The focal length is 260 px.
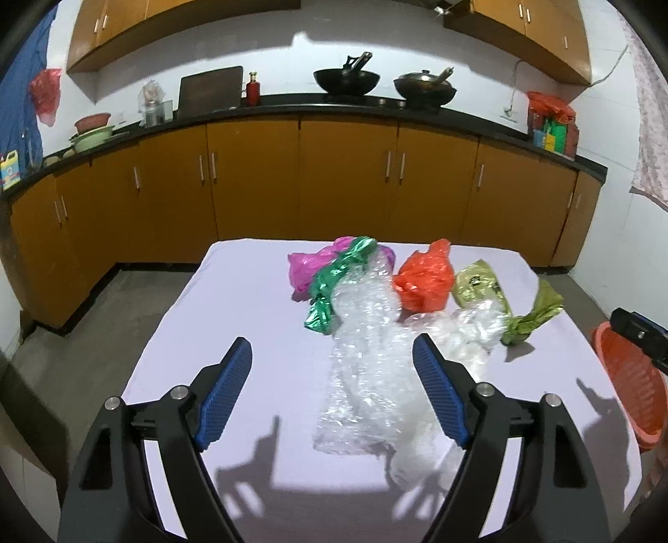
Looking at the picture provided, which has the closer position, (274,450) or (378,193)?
(274,450)

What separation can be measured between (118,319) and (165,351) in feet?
3.584

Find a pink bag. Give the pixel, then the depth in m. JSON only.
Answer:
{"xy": [311, 265], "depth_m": 0.283}

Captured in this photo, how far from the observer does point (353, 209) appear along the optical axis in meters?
1.044

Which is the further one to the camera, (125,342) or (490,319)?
(125,342)

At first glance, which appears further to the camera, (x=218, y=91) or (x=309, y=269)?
(x=218, y=91)

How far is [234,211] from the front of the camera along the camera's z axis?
1024 mm

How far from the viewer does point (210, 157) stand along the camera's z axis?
34.80 inches

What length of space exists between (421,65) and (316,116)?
913mm

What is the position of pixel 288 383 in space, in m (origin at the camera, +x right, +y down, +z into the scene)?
(-0.040, 0.100, 0.214)

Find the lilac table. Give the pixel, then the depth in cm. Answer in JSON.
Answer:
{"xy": [251, 318], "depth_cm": 27.9}

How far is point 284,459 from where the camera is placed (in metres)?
0.154

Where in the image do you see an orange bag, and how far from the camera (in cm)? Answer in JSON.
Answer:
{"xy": [424, 278], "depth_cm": 24.2}

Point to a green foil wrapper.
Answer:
(334, 280)

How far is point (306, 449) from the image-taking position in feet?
0.533

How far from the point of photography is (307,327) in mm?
273

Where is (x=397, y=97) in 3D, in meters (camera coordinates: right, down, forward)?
(0.374, -1.016, 1.215)

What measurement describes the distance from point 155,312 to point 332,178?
3.206 ft

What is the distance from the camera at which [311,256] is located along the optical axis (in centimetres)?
28.8

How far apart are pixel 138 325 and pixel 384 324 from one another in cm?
116.4

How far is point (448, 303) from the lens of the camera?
309mm

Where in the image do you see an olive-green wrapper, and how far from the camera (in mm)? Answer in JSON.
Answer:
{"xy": [484, 288], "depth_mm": 291}
